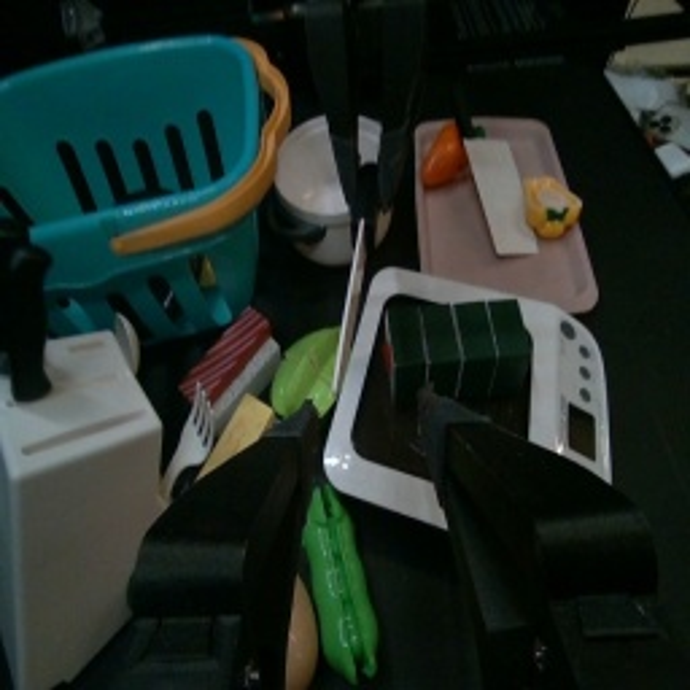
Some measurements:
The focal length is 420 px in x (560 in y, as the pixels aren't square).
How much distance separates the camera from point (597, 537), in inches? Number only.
2.8
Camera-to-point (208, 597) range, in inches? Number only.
2.7
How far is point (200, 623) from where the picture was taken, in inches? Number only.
2.7
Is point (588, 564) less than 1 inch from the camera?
nope
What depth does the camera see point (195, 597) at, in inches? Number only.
2.7
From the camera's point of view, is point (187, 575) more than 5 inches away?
nope
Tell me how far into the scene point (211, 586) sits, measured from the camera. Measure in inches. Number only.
2.7
